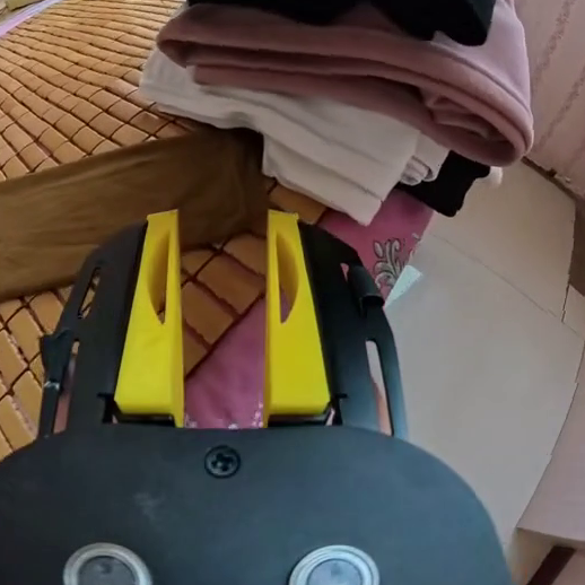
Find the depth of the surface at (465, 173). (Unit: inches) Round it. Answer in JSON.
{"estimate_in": 9}

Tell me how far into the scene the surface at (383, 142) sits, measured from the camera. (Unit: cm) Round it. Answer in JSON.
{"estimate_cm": 18}

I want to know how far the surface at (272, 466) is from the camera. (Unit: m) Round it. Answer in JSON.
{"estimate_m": 0.05}

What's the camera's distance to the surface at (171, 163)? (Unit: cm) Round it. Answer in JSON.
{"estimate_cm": 22}

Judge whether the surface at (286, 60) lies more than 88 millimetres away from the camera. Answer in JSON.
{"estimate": true}

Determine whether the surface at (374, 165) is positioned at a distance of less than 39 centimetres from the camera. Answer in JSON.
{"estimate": true}

